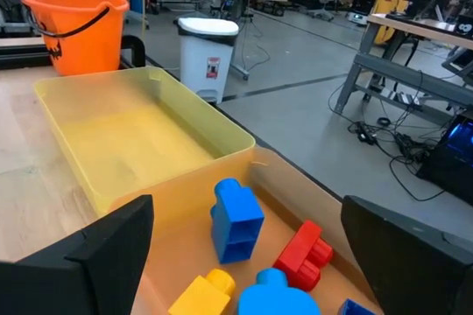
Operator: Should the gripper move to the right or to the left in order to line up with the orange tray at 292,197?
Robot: right
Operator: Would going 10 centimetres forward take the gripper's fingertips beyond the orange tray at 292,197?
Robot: No.
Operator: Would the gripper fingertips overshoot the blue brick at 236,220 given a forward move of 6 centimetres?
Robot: No.
